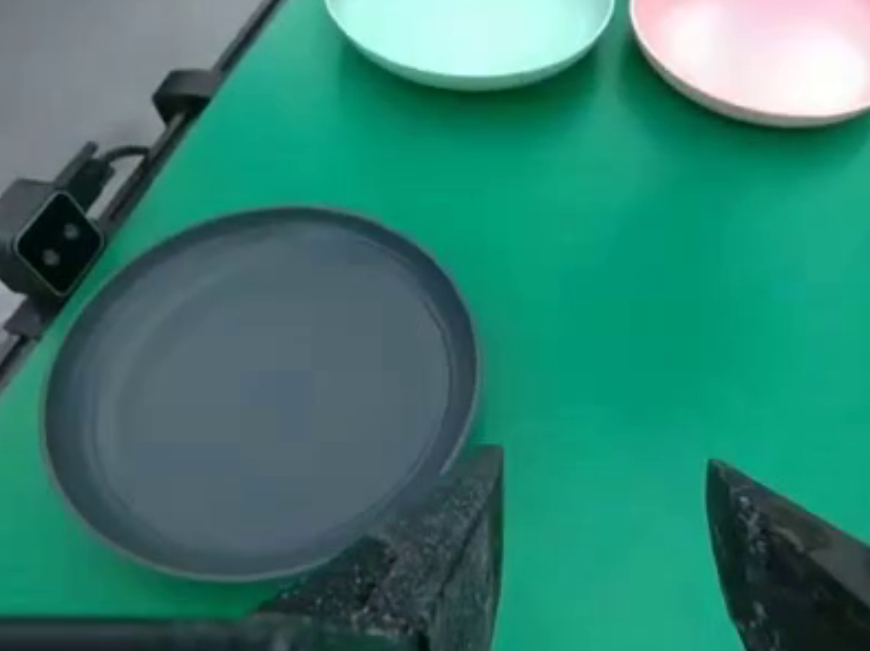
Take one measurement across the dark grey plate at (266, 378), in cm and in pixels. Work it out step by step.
Actual size ≈ 18.7 cm
Edges: (80, 515), (437, 266)
Size in the image = √((437 − 80)² + (515 − 266)²) = 435 px
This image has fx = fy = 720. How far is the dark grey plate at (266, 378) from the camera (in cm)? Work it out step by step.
Distance = focal length × actual size ÷ size in the image = 720 × 18.7 ÷ 435 = 31.0 cm
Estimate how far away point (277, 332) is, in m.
0.351
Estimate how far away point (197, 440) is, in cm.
32.0
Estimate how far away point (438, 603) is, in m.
0.065
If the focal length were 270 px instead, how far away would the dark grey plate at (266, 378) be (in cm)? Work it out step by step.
Distance = focal length × actual size ÷ size in the image = 270 × 18.7 ÷ 435 = 11.6 cm
